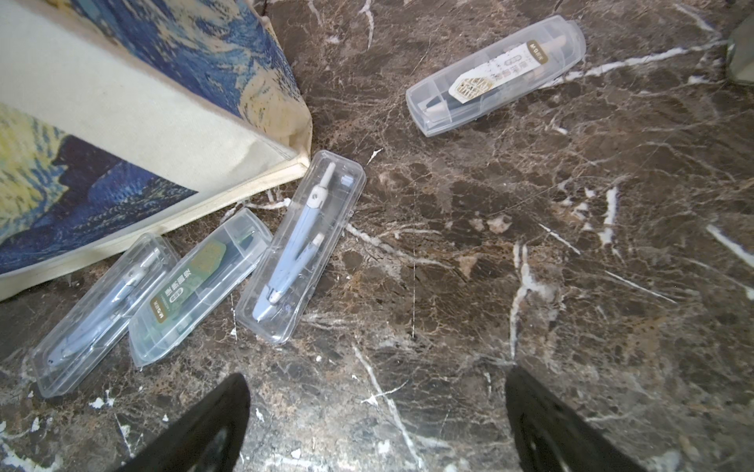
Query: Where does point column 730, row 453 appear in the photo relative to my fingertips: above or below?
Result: below
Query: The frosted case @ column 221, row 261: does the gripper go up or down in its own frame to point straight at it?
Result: down
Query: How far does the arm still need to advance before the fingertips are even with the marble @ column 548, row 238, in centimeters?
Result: 10.0
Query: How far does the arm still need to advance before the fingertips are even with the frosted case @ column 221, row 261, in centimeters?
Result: 11.2
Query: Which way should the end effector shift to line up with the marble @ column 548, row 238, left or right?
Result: right
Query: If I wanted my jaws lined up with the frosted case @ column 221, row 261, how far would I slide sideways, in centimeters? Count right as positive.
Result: -12.2
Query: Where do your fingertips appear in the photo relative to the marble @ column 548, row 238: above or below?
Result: below
